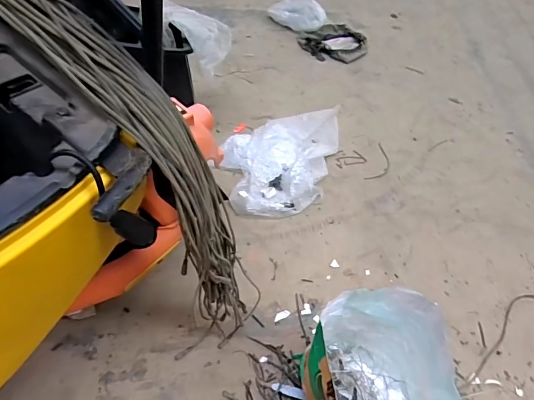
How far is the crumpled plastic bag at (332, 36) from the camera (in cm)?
175.8
